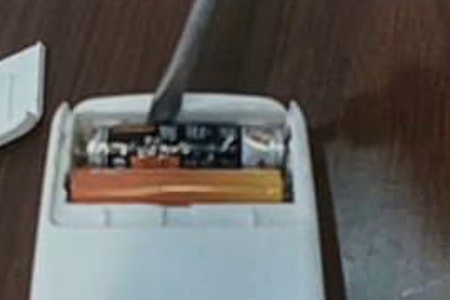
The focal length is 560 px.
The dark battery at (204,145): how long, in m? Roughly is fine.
0.04 m

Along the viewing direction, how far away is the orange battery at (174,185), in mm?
109 mm

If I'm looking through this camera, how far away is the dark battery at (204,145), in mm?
117 mm

